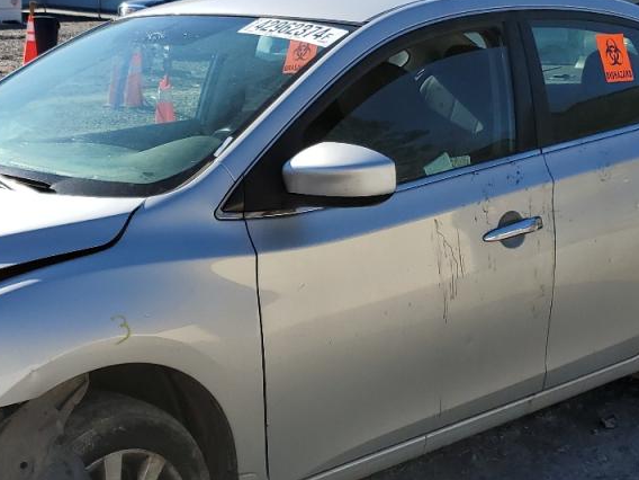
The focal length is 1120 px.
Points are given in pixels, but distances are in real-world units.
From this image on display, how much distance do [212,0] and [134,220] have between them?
5.34 feet

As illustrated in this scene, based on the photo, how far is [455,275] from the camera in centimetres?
368

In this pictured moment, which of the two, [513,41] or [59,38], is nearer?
[513,41]

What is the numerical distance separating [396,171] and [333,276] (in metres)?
0.39

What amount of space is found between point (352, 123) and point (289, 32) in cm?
43

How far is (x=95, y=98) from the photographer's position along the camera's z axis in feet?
12.7

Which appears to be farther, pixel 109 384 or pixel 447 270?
pixel 447 270

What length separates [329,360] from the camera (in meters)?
3.33

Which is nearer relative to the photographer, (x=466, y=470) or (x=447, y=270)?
(x=447, y=270)

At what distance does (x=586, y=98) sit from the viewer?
14.3ft

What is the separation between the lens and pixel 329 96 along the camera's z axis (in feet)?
11.4

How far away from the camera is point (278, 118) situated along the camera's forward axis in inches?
131

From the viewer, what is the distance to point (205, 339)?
9.78ft

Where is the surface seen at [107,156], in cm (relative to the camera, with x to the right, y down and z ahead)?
(-65, -26, 342)

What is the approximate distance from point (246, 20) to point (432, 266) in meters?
1.10

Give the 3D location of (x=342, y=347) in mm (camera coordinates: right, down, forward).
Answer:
(67, 324, 3363)

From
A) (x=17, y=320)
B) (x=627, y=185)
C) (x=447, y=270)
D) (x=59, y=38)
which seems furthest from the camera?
(x=59, y=38)

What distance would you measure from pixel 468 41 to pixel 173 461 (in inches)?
73.2

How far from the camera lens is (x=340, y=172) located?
3079mm

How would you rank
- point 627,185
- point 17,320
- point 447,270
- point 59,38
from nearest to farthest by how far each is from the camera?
point 17,320, point 447,270, point 627,185, point 59,38

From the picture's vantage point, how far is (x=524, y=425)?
16.2 ft

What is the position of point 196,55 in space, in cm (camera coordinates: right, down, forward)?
(-42, -63, 383)

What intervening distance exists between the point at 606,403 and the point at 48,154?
2927mm
